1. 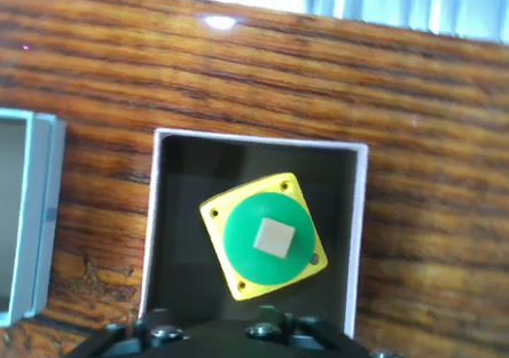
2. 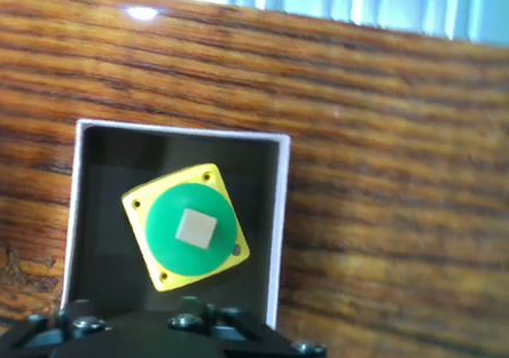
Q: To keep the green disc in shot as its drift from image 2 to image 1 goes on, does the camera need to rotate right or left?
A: Right.
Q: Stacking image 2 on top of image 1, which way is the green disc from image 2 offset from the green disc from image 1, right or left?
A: Left.
